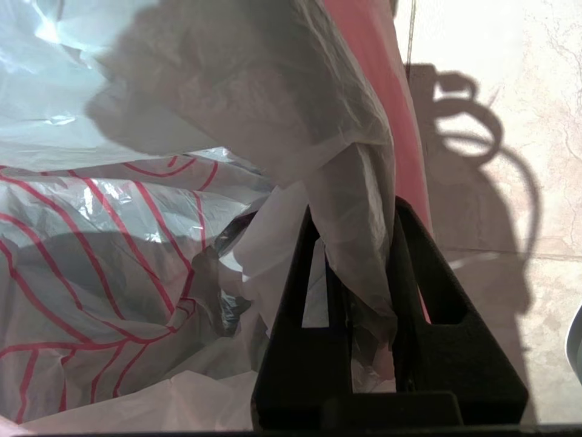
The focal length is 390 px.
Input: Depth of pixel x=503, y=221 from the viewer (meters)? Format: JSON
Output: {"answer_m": 0.369}
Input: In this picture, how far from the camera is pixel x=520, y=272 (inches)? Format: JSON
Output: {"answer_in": 15.3}
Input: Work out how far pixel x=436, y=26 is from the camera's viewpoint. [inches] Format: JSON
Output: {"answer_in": 12.4}
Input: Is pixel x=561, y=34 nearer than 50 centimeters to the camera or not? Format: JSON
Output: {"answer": true}
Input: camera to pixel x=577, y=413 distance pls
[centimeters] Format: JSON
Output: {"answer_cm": 45.2}
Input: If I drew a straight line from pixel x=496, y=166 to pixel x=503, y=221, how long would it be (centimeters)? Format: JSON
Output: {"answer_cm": 5.8}
